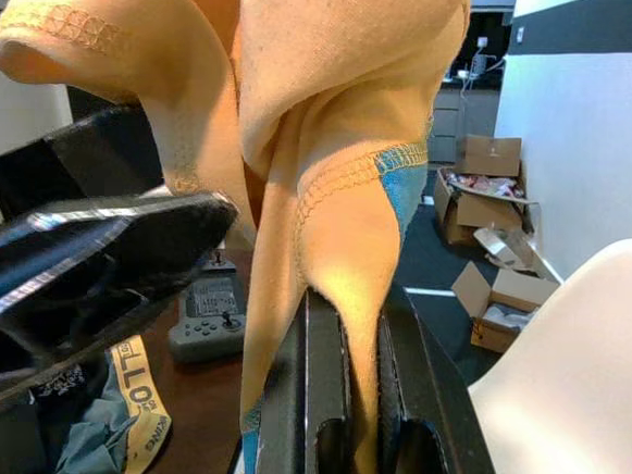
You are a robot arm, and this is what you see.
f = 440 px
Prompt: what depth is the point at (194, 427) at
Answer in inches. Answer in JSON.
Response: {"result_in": 16.0}

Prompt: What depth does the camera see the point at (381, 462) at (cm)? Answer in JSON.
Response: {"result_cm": 6.7}

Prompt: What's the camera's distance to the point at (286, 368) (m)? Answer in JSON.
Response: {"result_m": 0.071}

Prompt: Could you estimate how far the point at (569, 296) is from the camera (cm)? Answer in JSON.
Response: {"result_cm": 69.2}

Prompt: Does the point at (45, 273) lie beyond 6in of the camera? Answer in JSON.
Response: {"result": false}

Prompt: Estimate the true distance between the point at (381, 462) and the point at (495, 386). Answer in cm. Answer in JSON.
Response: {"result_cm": 78.4}

